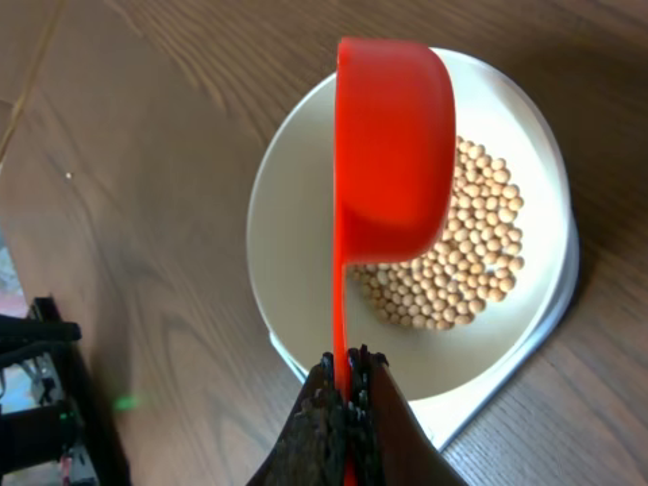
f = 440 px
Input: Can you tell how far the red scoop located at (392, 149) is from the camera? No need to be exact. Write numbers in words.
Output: Ten centimetres
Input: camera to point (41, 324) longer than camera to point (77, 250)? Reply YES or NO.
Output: NO
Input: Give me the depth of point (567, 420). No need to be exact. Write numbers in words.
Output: Twenty-four centimetres
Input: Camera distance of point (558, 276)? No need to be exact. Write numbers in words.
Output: Fifteen centimetres
